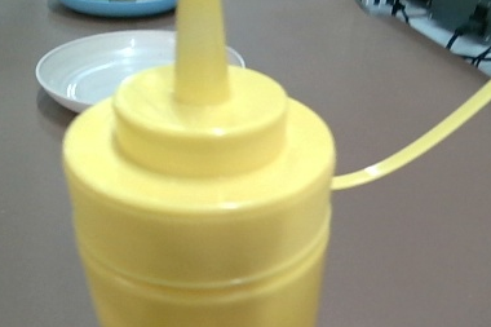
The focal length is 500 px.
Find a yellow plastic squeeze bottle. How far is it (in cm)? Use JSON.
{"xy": [198, 171], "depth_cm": 9.8}
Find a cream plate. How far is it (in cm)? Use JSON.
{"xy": [80, 73], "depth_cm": 51.0}
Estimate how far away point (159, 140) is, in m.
0.096
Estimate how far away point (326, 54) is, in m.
0.622
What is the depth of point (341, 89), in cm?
54.4
